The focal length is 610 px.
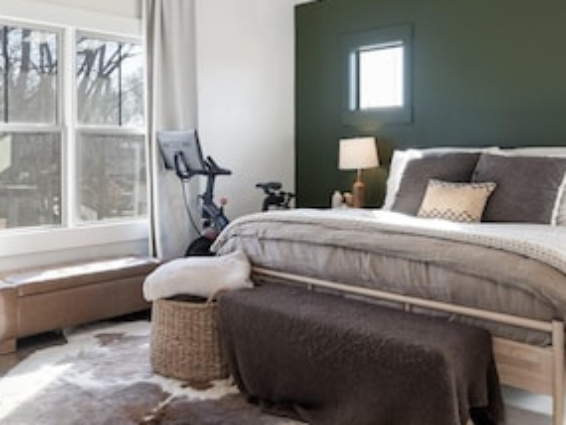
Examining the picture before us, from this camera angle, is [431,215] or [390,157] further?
[390,157]

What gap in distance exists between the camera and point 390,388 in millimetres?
2370

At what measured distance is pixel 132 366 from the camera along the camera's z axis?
3359 millimetres

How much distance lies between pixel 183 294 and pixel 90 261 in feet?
4.61

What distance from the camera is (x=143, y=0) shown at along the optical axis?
4.60m

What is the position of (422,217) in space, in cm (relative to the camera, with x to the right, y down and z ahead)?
(83, 2, 368)

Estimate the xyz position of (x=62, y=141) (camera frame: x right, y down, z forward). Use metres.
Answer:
(-1.59, -0.52, 4.35)

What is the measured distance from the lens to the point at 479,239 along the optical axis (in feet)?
8.61

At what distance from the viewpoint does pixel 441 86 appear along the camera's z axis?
4.97m

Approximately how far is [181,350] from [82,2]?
2.66m

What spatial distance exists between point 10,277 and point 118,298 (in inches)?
27.2

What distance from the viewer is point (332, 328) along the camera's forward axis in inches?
102

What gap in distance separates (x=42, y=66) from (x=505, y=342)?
346 cm

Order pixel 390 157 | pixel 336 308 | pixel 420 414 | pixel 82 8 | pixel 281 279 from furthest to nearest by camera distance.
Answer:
pixel 390 157, pixel 82 8, pixel 281 279, pixel 336 308, pixel 420 414

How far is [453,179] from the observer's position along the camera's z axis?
3.91 metres

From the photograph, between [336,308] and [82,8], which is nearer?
[336,308]

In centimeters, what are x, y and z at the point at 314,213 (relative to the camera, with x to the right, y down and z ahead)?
(18, 0, 345)

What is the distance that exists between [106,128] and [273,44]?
2.00m

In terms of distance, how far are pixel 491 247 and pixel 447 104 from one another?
8.70 feet

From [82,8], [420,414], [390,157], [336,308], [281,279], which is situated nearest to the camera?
[420,414]

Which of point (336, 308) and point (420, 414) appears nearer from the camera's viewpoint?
point (420, 414)

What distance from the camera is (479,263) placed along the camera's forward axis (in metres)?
2.53

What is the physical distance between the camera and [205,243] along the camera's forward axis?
465 centimetres
